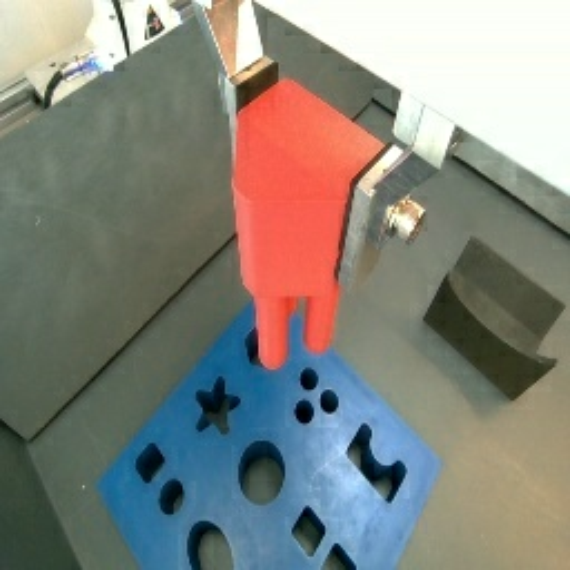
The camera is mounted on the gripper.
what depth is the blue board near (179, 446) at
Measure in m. The blue board near (179, 446) sits about 0.334 m away.
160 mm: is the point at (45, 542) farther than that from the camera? Yes
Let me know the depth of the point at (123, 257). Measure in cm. Looks like 42.3 cm.
